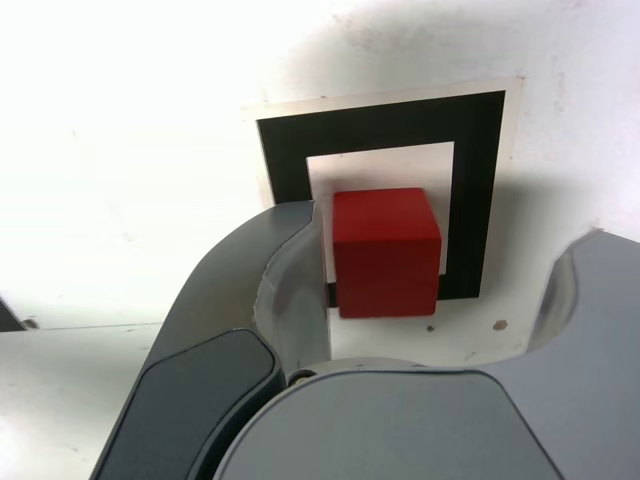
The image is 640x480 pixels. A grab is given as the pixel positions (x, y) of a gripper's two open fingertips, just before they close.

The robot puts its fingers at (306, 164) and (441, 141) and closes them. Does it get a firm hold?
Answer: No

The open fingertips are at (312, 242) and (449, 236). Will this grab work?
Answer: Yes

